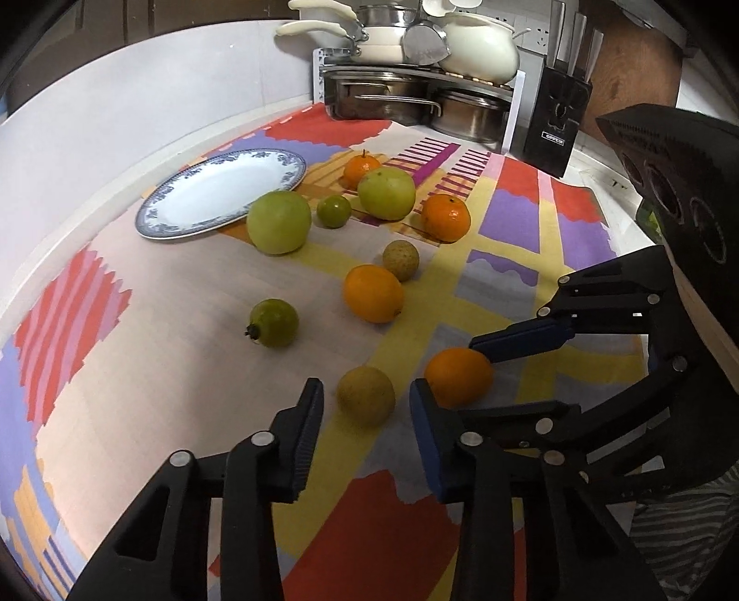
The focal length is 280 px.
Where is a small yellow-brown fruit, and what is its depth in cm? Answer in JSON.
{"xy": [366, 396], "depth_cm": 12.3}
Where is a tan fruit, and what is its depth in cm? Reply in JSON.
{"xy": [401, 260], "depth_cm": 18.3}
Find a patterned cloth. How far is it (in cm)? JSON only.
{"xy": [185, 370], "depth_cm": 14.8}
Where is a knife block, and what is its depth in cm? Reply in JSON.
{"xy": [557, 125], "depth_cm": 31.9}
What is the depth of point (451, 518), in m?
0.104
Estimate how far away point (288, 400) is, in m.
0.142
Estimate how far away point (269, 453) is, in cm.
7.2
